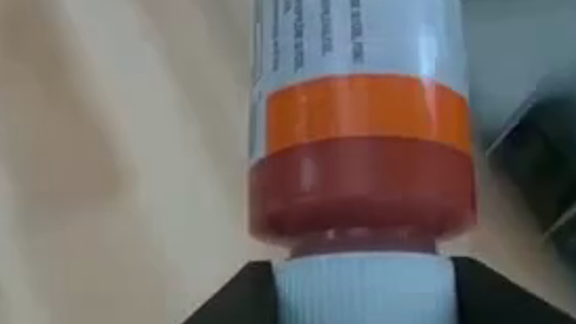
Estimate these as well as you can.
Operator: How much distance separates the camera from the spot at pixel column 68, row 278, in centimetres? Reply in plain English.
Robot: In camera coordinates, the spot at pixel column 68, row 278 has a depth of 21.0 centimetres.
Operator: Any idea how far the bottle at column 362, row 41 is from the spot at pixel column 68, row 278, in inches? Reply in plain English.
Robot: The 3D distance between the bottle at column 362, row 41 and the spot at pixel column 68, row 278 comes to 5.8 inches.
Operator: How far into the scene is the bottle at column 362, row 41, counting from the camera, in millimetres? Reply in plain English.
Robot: Measured from the camera, the bottle at column 362, row 41 is 97 millimetres away.
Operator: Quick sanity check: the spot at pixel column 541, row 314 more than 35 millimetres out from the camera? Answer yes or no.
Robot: Yes
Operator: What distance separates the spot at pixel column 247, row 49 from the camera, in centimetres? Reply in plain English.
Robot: The z-distance from the camera to the spot at pixel column 247, row 49 is 28.4 centimetres.
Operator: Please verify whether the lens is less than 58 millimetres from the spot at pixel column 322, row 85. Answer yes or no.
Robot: No
